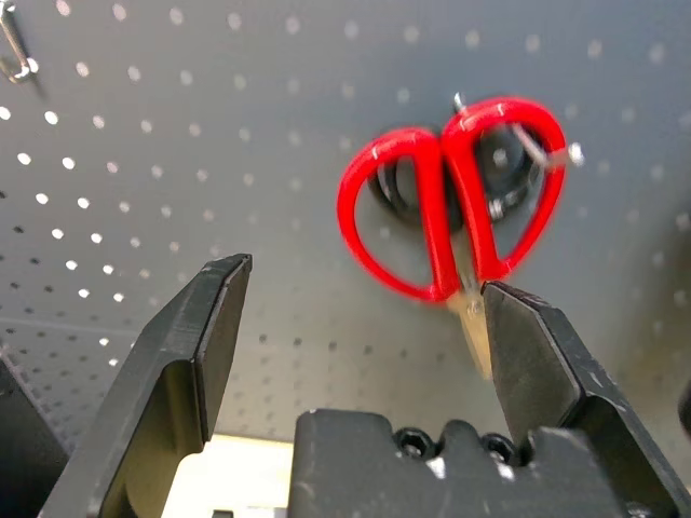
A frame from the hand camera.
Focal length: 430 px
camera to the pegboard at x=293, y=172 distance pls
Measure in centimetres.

20.2 cm

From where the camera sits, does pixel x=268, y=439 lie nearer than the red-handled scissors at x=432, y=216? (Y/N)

N

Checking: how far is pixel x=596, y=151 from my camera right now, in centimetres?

18.0 cm

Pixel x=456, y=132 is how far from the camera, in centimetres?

15.1 cm

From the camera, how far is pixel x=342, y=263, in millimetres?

234 mm

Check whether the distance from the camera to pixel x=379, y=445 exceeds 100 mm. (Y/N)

N

